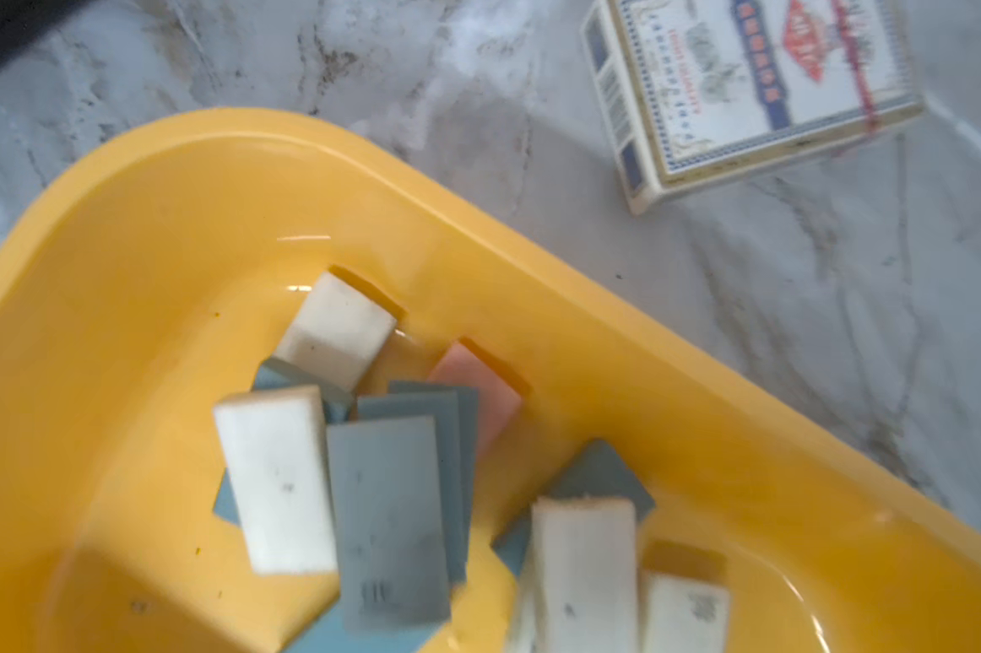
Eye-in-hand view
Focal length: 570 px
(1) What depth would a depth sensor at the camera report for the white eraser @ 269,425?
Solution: ~13.3 centimeters
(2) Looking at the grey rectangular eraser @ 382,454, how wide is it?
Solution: ~2.4 centimeters
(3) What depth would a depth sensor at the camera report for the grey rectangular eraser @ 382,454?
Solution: ~12.7 centimeters
